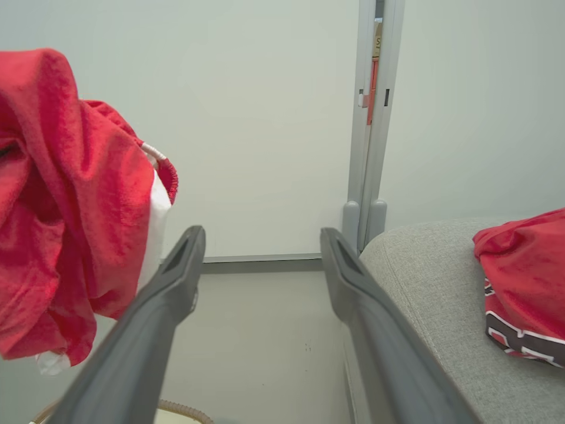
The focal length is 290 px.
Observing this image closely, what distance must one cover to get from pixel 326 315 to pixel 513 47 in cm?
68.5

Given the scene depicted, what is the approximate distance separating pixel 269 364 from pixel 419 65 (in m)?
0.69

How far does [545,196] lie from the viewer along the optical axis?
74.7 centimetres

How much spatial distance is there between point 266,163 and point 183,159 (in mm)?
200

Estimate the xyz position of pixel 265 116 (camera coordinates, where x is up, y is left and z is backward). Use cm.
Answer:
(21.0, 3.9, -64.0)

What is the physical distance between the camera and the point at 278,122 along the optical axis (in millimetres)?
648

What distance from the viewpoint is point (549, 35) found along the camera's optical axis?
1.919 ft

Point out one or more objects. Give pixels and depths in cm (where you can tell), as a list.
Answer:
- bunched red garment (46,199)
- grey upright post (367,147): 69.0 cm
- grey seat (441,317): 29.5 cm

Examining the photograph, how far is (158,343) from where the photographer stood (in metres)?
0.07

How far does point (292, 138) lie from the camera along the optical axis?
2.182ft

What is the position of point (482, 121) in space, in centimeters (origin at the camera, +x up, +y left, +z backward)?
(19.6, -43.4, -66.1)

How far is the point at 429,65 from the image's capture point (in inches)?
23.85

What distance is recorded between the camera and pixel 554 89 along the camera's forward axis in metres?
0.63

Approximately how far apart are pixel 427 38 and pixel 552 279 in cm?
54.1

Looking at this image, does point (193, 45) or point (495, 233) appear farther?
point (193, 45)

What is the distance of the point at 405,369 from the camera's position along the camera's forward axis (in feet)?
0.20

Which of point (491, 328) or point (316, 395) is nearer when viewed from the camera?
point (491, 328)

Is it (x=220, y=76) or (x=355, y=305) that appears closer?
(x=355, y=305)
